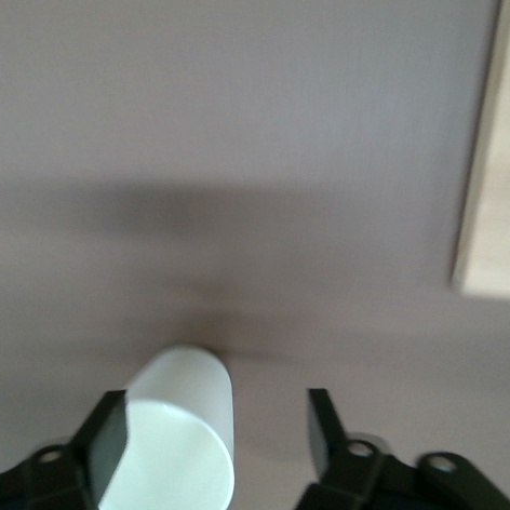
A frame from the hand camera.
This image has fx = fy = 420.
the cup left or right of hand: Left
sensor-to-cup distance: 196 millimetres
